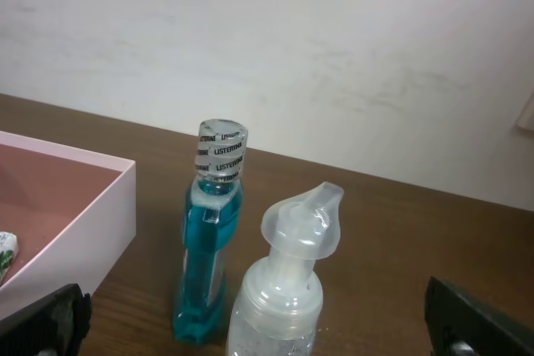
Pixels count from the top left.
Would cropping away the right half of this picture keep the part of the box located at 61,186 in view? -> yes
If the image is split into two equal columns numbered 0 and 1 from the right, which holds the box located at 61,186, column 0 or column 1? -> column 1
